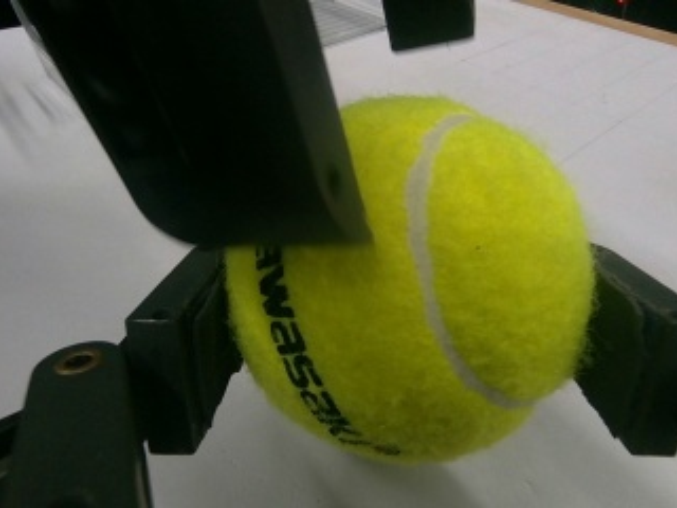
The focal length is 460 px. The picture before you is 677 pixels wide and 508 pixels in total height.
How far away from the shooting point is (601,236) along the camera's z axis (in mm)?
190

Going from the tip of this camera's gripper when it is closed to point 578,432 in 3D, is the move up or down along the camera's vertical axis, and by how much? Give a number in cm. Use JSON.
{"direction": "down", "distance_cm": 4.6}

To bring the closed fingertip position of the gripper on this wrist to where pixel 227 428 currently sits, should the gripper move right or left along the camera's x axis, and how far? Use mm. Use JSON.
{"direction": "left", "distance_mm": 46}

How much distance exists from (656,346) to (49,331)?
174 mm

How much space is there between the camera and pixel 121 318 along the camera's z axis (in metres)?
0.164

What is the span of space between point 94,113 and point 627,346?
74 mm

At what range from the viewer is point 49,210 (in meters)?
0.208

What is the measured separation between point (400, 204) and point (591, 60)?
35.2cm

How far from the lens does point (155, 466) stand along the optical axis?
0.128 metres

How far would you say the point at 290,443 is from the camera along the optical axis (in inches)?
5.17

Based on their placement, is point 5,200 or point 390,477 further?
point 5,200

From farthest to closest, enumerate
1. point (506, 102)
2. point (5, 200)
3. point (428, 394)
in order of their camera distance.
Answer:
point (506, 102) → point (5, 200) → point (428, 394)

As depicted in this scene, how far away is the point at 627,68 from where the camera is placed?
31.4 cm

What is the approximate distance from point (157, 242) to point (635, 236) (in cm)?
20.1

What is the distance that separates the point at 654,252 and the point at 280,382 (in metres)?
0.185

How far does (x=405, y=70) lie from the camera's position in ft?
1.024

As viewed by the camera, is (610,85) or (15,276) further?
(610,85)

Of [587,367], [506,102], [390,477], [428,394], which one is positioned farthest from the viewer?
[506,102]

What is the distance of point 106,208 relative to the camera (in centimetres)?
20.9

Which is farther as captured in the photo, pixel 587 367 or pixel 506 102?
pixel 506 102

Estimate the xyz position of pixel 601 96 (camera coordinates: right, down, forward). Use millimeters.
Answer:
(168, -101, 285)

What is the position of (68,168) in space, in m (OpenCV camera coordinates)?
(-0.132, -0.042, 0.231)

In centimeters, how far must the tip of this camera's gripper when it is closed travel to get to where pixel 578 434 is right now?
7.5

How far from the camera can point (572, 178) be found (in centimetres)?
22.1

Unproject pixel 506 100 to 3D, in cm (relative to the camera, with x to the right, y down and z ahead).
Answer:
(10.5, -9.6, 28.1)

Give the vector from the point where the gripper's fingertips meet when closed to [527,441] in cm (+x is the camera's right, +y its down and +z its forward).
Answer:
(4.1, 4.8, 1.8)

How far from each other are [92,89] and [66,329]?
0.475 ft
